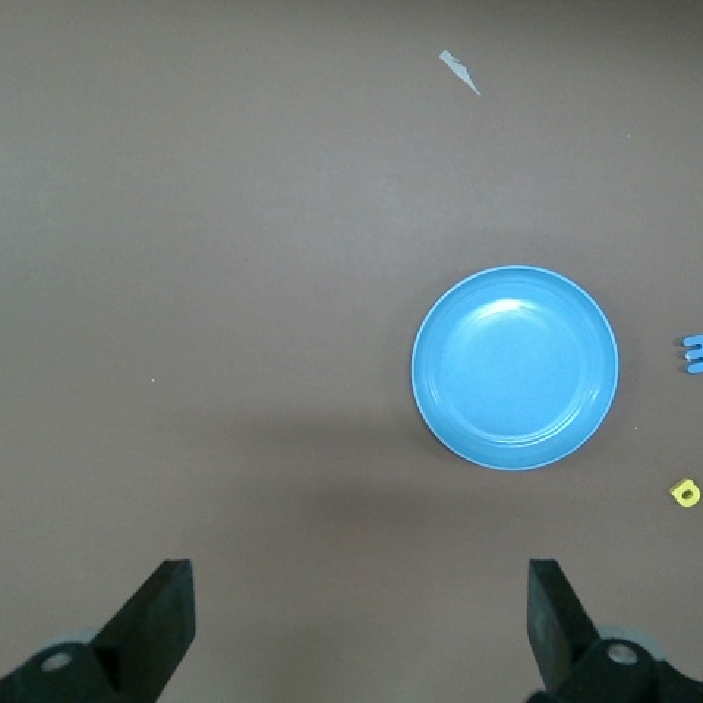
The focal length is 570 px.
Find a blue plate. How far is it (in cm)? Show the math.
Position in the image: (516, 352)
Endpoints: (412, 367), (617, 367)
Apparent size = 617 - 412 = 205 px
Real size ≈ 19.6 cm
Depth = focal length * real size / apparent size = 570 * 19.6 / 205 = 54.5 cm
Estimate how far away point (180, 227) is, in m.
0.558
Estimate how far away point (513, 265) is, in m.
0.556
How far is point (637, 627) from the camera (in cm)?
58.8
